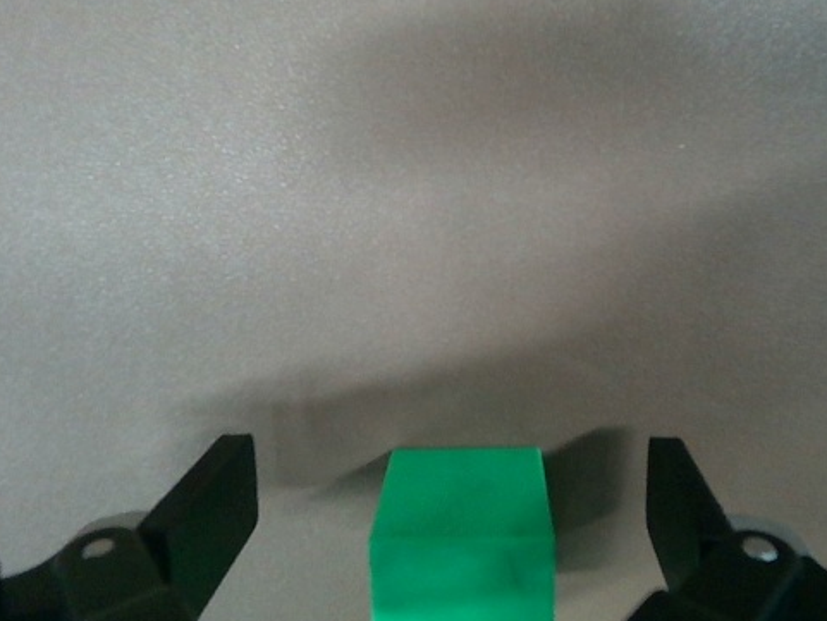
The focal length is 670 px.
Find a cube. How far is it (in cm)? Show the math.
Pixel: (461, 535)
Edges: (370, 540), (554, 540)
Apparent size = 554 − 370 = 184 px
Actual size ≈ 3.4 cm
Depth = focal length × actual size / apparent size = 670 × 3.4 / 184 = 12.4 cm
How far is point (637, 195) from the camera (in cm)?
14.6
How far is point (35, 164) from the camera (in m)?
0.146
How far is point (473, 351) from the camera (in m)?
0.152
